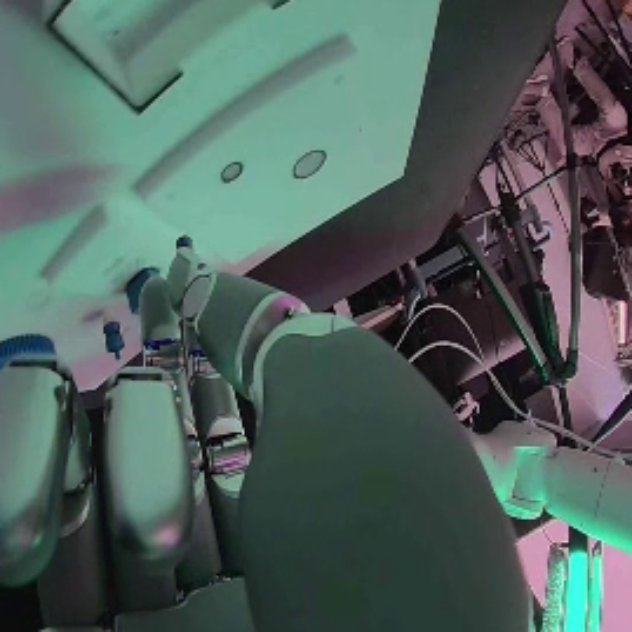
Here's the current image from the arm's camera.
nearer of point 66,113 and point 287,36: point 66,113
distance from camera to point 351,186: 25.5 cm
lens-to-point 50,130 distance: 8.3 cm
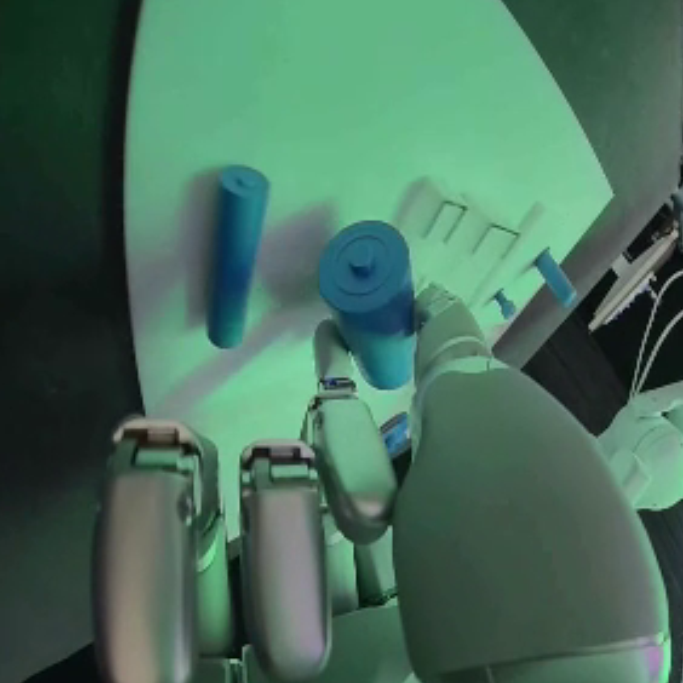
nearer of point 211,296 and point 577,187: point 211,296
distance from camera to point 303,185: 11.0 cm
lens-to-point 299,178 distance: 10.7 cm
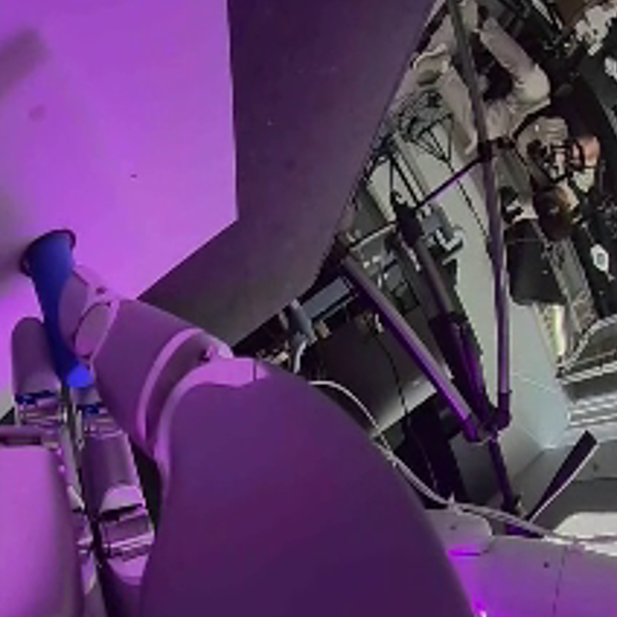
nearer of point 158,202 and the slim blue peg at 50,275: the slim blue peg at 50,275
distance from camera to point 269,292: 48.4 cm
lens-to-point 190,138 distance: 15.0 cm
